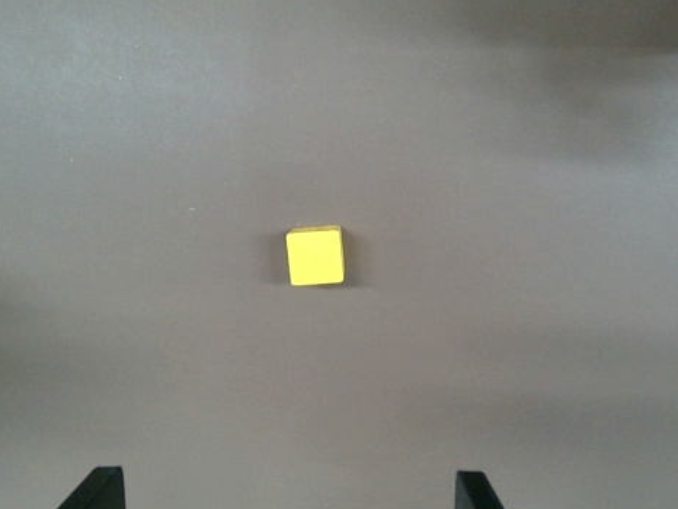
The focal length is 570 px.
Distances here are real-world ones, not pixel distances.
### How far is point (550, 197) located from point (476, 146)? Round it. Don't use digits.
Nine centimetres

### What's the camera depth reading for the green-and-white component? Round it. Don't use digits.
Not in view

### Locate the block with one point.
(314, 258)

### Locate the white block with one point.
No white block in this image

